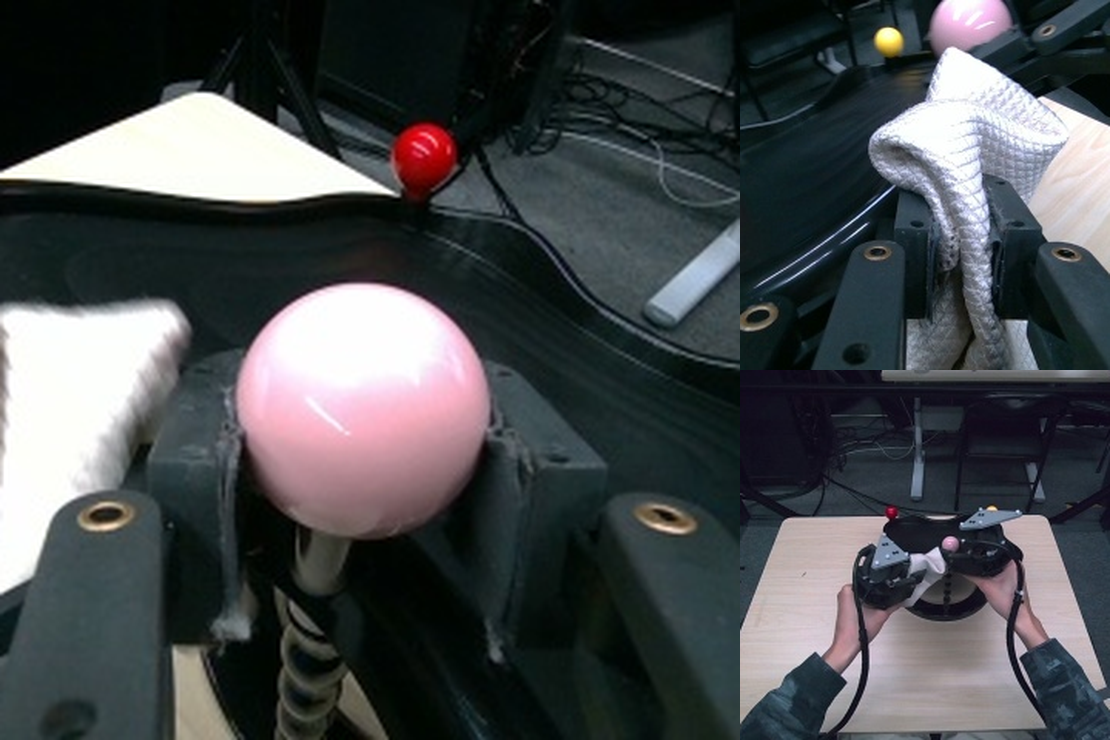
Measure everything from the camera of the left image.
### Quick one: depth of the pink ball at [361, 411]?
7.5 centimeters.

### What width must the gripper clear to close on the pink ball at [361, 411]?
3.1 centimeters.

